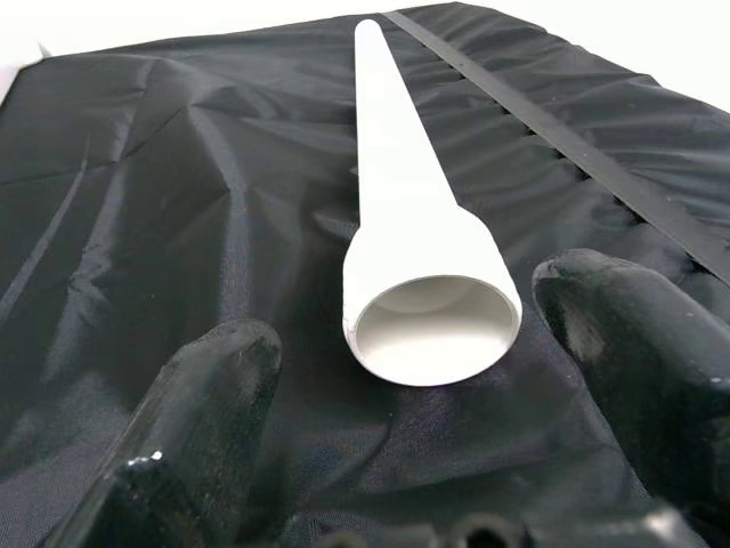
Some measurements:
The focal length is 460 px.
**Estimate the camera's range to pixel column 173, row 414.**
0.063 m

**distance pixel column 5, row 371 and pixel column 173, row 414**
0.125 m

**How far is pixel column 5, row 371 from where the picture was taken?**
0.149 m

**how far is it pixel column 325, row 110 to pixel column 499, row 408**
0.228 m

